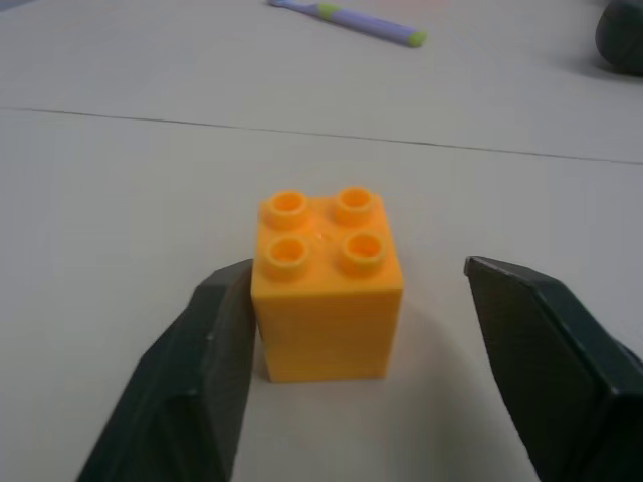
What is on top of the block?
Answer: Four round, hollow studs
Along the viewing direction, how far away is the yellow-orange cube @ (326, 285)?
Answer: Roughly 3.2 inches.
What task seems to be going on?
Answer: Picking up a toy block
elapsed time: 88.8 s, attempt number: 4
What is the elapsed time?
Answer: The elapsed time is 88.8 s.
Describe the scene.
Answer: A yellow-orange toy block with round studs sits on a pale surface between two dark gripper fingers. A thin dark line runs across the surface behind it. Farther back are a purple and green stick-like object and part of a dark rounded object.
